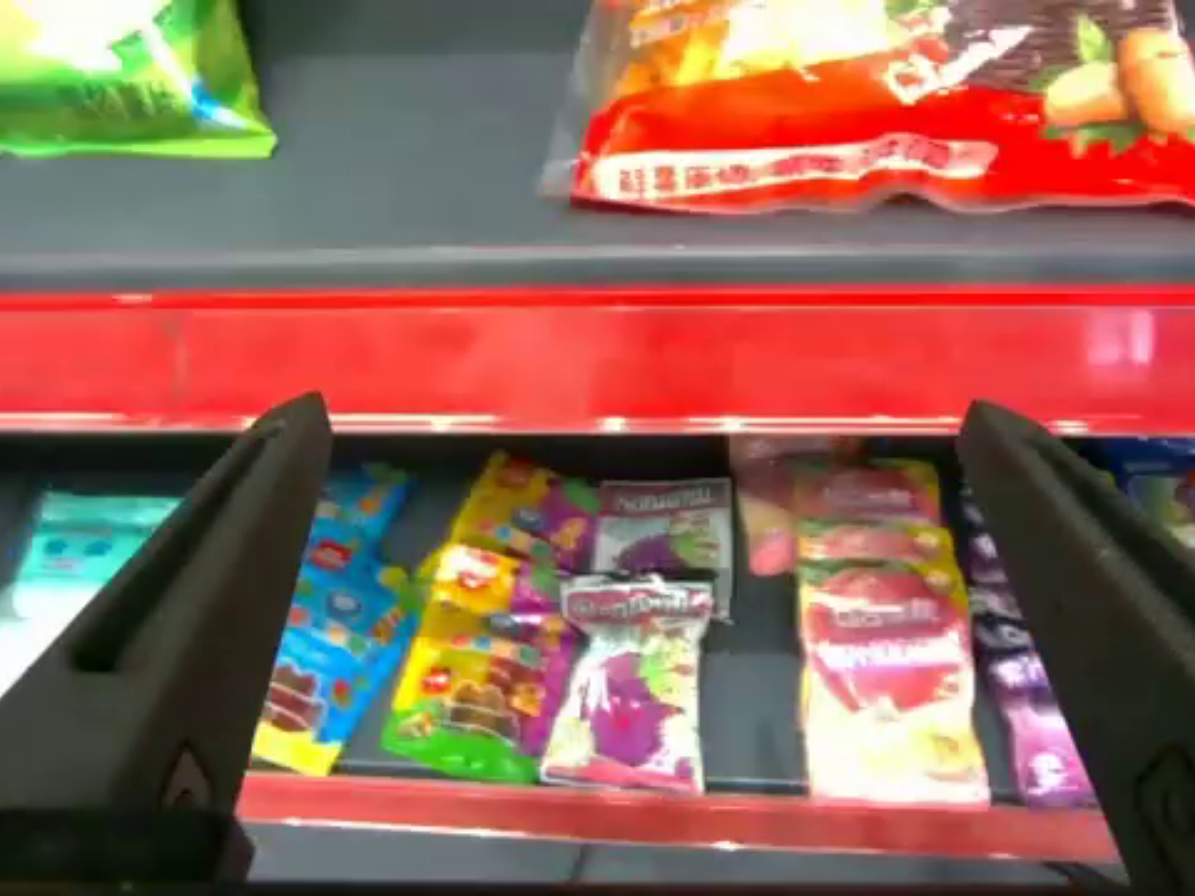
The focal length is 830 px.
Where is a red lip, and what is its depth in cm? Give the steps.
Pixel: (591, 362)
Edges: (590, 289), (590, 431)
Size in pixels = 431 - 289 = 142 px
Physical size ~ 3.8 cm
Distance = focal length * physical size / size in pixels = 830 * 3.8 / 142 = 22.2 cm
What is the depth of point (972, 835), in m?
0.522
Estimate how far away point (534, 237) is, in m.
0.224
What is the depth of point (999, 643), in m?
0.568
